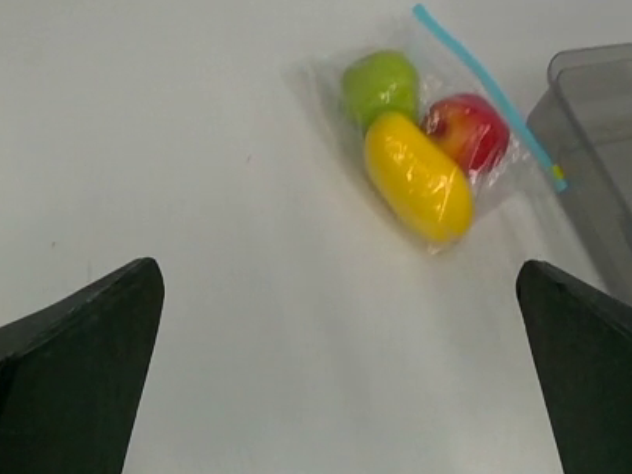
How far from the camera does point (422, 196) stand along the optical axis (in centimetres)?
48.2

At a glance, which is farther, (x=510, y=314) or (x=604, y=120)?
(x=604, y=120)

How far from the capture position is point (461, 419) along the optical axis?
18.55 inches

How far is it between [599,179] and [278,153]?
0.276 meters

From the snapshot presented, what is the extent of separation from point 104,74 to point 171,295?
0.632 feet

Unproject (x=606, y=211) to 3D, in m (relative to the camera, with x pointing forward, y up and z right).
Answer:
(0.515, 0.022, 0.252)

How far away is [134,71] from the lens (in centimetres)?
50.3

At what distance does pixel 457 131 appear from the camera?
0.502 meters

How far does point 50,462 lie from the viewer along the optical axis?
0.098 m

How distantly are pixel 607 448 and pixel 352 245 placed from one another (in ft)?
1.318

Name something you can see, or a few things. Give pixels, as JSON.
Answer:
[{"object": "zipper", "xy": [494, 94]}]

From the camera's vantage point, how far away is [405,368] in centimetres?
47.4

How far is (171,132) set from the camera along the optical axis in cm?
49.1

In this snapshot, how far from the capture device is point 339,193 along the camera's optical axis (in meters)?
0.518

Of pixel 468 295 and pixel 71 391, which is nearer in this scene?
pixel 71 391

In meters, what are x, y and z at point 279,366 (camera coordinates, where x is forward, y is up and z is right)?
(0.443, -0.091, -0.025)

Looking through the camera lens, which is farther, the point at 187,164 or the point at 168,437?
the point at 187,164

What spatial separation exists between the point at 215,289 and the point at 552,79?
1.144 feet
